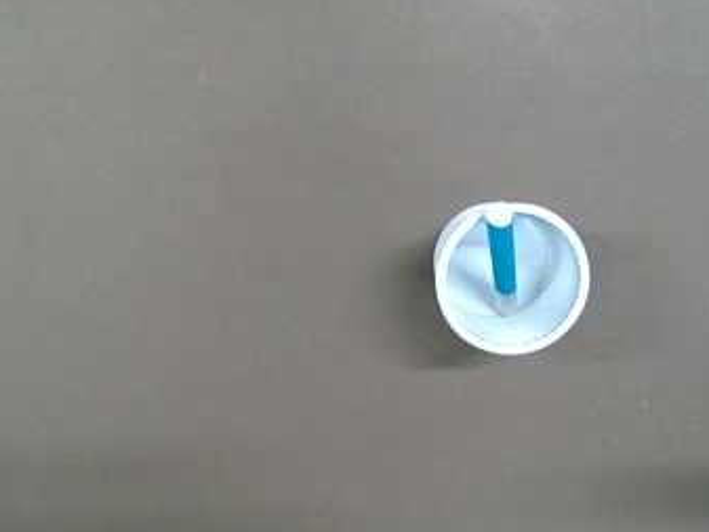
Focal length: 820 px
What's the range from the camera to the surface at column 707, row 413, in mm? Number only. 590
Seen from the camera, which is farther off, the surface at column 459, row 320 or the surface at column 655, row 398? surface at column 655, row 398
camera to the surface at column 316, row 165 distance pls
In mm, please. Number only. 573
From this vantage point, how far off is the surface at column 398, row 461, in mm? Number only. 595
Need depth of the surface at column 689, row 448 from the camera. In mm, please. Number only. 593
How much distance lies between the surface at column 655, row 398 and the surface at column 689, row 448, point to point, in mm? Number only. 47
